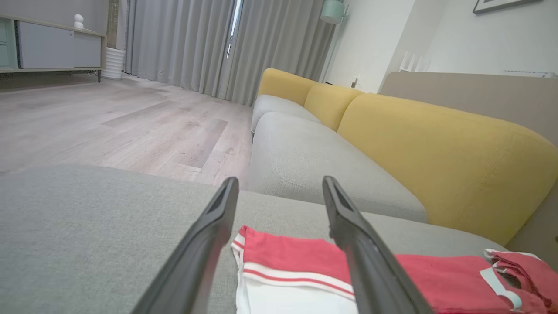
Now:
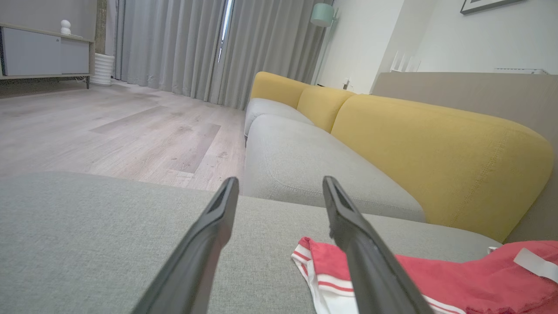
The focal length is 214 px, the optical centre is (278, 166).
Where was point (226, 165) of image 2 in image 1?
[233, 161]
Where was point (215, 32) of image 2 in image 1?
[224, 28]
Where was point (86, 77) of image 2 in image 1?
[98, 71]
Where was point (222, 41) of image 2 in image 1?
[231, 37]
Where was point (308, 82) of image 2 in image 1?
[316, 79]
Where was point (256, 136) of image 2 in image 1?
[263, 133]
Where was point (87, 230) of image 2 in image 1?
[107, 219]
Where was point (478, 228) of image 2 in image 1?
[480, 230]
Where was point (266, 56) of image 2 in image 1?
[275, 53]
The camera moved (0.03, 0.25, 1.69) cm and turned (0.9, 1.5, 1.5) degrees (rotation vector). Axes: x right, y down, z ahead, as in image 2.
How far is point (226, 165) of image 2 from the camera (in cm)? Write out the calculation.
Same point in image 1: (233, 161)
Lens distortion: small
Corrected for the turn = (233, 161) rotated by (-0.9, -1.5, -1.5) degrees = (227, 166)
Parallax in x = 227 − 226 = 1 px, too small to triangulate
Estimated depth ≈ 137.9 cm
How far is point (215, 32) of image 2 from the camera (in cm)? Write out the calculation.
Same point in image 1: (224, 28)
Lens distortion: small
Corrected for the turn = (224, 28) rotated by (-0.9, -1.5, -1.5) degrees = (215, 33)
Parallax in y = 33 − 32 = 1 px, too small to triangulate
Estimated depth ≈ 309.0 cm
